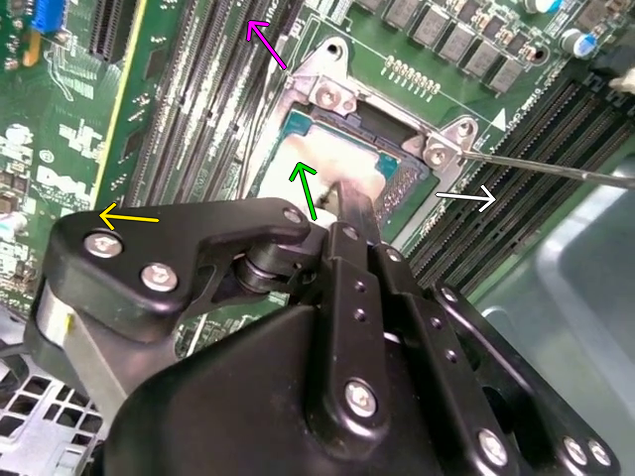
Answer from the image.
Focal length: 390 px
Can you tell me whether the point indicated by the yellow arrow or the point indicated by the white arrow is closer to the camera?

the point indicated by the yellow arrow

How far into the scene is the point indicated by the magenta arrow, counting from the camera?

5.0 inches

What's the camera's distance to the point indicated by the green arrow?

5.8 inches

